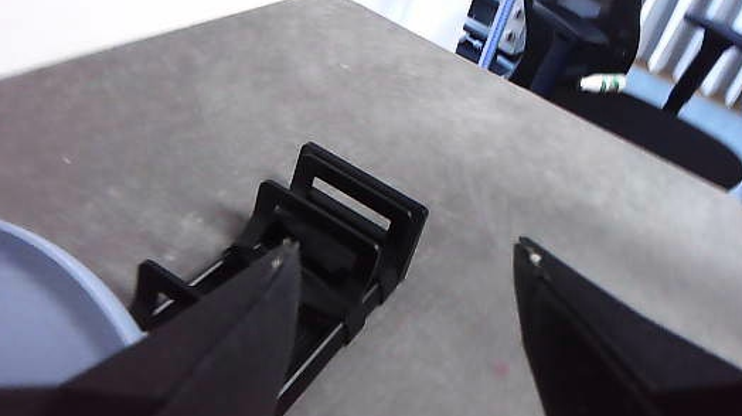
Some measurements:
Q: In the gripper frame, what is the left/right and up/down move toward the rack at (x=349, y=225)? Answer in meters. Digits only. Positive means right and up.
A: (-0.046, -0.176)
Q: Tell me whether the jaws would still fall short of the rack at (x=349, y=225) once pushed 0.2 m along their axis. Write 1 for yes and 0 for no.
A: 1
